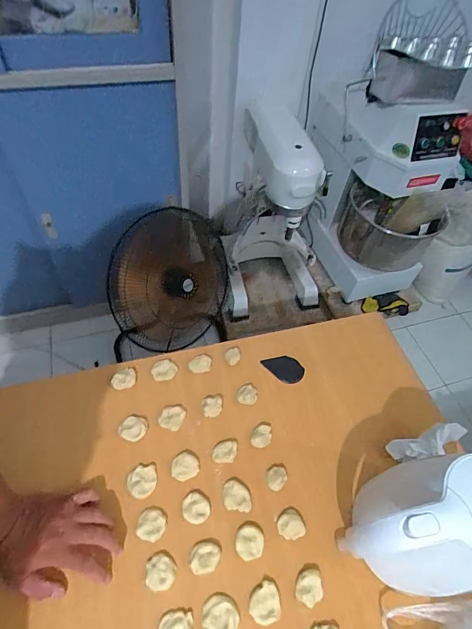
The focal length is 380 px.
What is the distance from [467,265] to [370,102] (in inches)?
35.65

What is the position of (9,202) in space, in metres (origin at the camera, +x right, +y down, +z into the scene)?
(-0.743, -0.368, 1.229)

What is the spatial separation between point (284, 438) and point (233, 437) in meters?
0.08

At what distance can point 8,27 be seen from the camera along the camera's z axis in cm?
103.4

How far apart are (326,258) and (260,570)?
136.3cm

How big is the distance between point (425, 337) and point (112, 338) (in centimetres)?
144.4

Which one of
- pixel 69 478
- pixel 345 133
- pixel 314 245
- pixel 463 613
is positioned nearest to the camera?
pixel 463 613

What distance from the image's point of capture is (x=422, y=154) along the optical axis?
1.33m

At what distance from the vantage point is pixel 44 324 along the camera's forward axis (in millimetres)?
1535

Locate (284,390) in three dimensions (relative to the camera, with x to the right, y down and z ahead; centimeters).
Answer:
(8.6, 13.5, 66.8)

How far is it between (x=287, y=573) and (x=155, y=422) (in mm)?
286

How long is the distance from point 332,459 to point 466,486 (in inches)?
9.37

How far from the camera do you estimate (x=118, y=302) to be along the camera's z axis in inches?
60.83

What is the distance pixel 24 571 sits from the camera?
460mm

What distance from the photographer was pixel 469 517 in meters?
0.37

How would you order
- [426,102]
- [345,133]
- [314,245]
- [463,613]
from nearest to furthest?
[463,613] < [426,102] < [345,133] < [314,245]

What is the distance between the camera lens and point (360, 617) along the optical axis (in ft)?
1.58

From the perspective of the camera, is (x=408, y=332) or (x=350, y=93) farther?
(x=408, y=332)

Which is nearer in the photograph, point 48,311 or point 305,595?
point 305,595

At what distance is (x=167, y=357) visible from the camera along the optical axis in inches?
26.56

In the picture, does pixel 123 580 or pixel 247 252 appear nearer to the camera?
pixel 123 580

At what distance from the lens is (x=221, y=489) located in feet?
1.84

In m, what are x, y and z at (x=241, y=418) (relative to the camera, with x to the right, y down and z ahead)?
(0.008, 0.173, 0.624)
